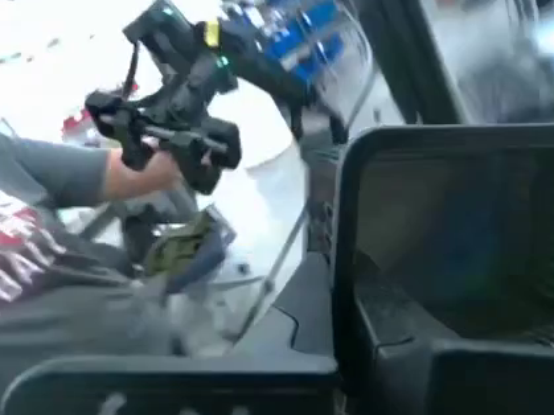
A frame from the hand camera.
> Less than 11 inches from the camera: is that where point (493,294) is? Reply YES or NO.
YES
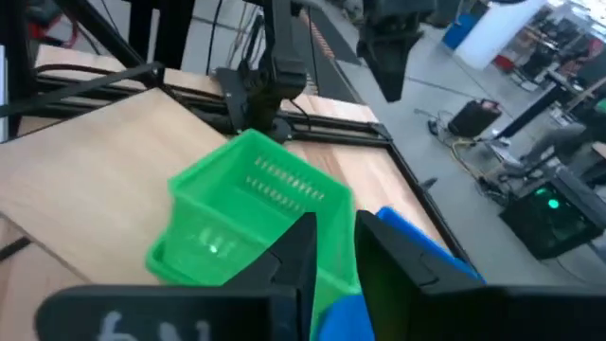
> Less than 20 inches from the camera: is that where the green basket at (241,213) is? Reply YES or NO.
YES
